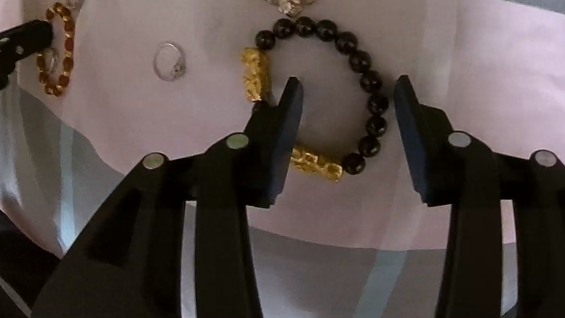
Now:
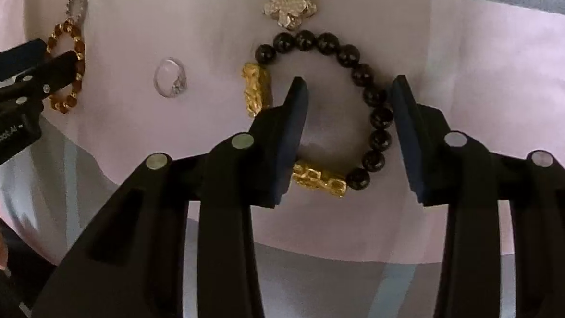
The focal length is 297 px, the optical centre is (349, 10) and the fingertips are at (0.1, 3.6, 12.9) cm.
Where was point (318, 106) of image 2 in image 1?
[315, 90]
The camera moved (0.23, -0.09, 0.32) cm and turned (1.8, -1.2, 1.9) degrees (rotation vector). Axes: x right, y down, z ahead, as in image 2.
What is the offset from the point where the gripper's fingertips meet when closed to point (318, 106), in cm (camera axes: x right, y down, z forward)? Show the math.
In image 1: (315, 90)
Lens distortion: small
Without the rotation = (315, 90) rotated by (-1.8, 1.2, -1.9) degrees = (324, 101)
Disparity in x = 324 - 318 = 6 px, too small to triangulate
Estimated depth ≈ 11.9 cm
Right of the camera ≈ -1.3 cm
Down from the camera ≈ 4.0 cm
Offset = (right, down, depth) - fingertips = (-1.3, 4.0, 11.9) - (0.1, 3.6, 12.9) = (-1.4, 0.4, -1.0) cm
Between the fingers? yes
